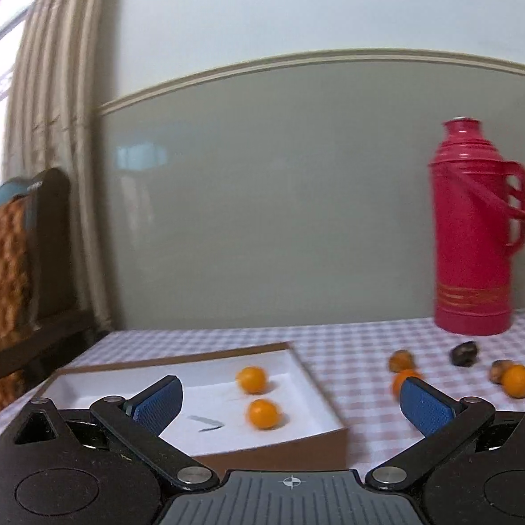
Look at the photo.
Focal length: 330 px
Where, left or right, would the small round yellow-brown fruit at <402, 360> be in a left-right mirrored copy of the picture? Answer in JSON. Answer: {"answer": "left"}
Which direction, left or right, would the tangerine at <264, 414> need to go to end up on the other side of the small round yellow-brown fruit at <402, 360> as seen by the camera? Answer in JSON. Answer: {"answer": "right"}
